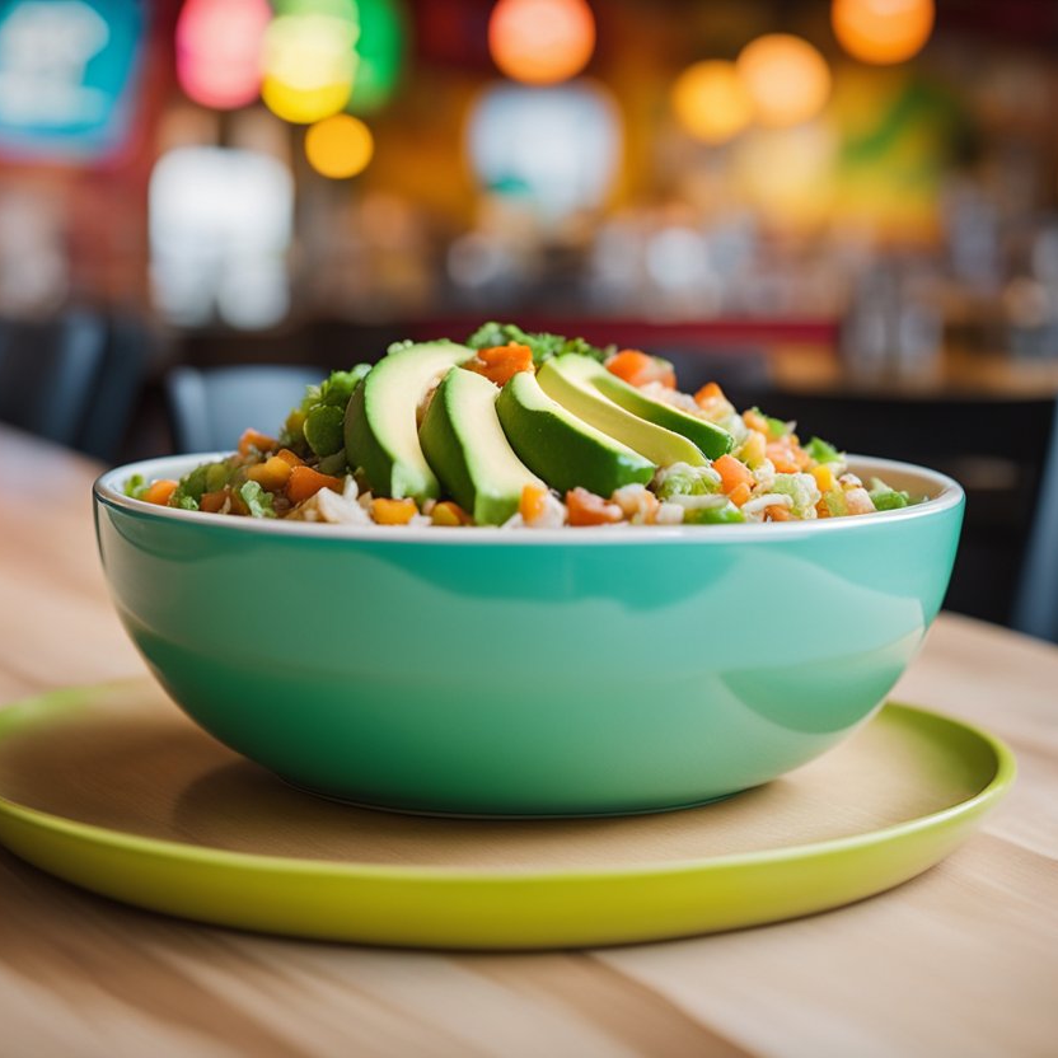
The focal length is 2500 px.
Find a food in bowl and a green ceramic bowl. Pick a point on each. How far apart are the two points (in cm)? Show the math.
Food in bowl: pixel (525, 448), depth ≈ 55.2 cm
Green ceramic bowl: pixel (529, 649), depth ≈ 52.0 cm
Difference in the image plane ≈ 4.3 cm
Depth difference = 55.2 − 52.0 = 3.2 cm
Distance = √(difference in the image plane² + depth difference²) = √(4.3² + 3.2²) = 5.4 cm
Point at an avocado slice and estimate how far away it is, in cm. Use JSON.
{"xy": [649, 406], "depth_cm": 57.4}
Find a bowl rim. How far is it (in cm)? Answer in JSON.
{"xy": [519, 538], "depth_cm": 51.2}
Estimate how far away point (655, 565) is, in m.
0.517
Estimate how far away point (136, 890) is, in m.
0.511
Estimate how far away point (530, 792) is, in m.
0.542
